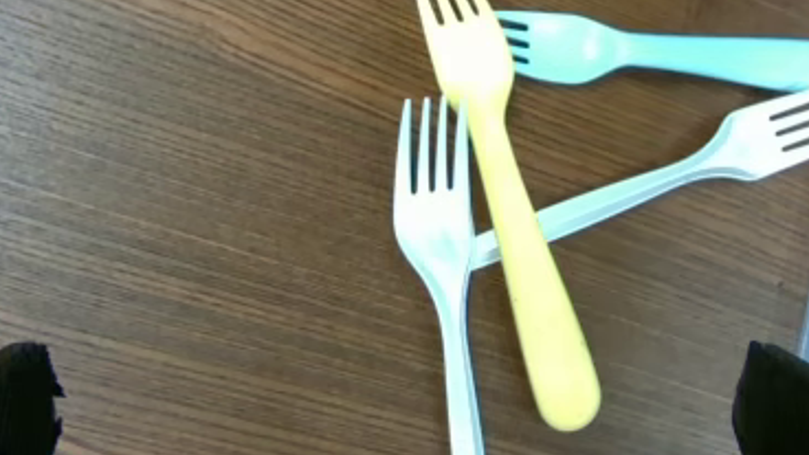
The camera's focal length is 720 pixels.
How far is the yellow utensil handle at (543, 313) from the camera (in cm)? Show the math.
Physical size ≈ 10.3 cm
Endpoints: (485, 118), (578, 427)
Size in the image = √((578 − 485)² + (427 − 118)²) = 323 px
Distance = focal length × physical size ÷ size in the image = 720 × 10.3 ÷ 323 = 23.0 cm
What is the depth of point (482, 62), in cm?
23.0
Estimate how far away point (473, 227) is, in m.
0.238
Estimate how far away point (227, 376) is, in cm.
21.5
